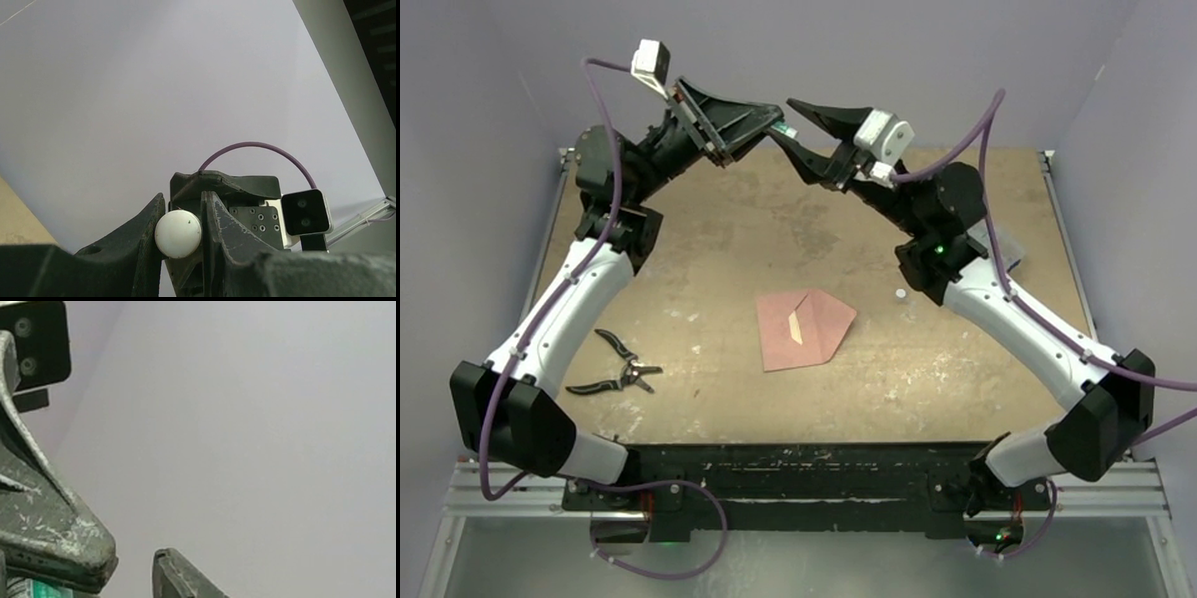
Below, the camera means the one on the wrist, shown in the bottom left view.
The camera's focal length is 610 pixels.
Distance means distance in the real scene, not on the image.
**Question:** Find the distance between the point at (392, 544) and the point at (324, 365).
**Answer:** 7.5 inches.

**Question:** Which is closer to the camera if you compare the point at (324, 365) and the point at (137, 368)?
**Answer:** The point at (324, 365).

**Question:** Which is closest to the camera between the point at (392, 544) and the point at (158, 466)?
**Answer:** The point at (392, 544).

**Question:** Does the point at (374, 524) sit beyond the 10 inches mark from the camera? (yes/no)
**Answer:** Yes.

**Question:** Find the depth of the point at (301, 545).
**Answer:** 24.9 inches.

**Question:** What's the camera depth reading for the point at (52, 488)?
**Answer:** 6.5 inches.

